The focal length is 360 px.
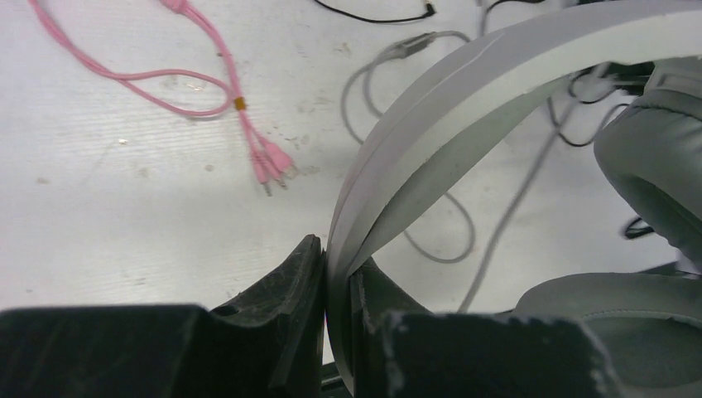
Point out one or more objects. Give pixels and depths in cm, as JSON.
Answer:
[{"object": "white-grey headset", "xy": [463, 108], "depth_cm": 8.3}]

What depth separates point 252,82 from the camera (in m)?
0.356

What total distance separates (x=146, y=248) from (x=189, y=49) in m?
0.193

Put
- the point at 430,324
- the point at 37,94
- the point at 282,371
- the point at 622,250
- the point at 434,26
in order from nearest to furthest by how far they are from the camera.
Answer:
the point at 430,324, the point at 282,371, the point at 37,94, the point at 434,26, the point at 622,250

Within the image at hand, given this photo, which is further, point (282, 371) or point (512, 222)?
point (512, 222)

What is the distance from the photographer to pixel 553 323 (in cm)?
3.3

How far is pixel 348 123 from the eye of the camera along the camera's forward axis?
15.53 inches

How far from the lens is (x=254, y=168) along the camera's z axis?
1.195 feet

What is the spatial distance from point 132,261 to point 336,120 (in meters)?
0.246

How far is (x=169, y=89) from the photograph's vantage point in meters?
0.332

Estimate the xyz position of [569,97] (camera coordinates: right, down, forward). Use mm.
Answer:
(308, -148, 497)

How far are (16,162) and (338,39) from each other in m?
0.316

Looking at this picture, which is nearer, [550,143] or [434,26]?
[434,26]

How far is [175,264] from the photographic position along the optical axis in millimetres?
352

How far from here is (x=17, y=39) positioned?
29.1 cm

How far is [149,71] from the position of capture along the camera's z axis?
32.5 centimetres

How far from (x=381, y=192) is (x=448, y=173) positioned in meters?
0.024

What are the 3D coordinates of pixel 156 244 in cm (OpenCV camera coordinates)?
(-18.6, 3.9, 34.4)
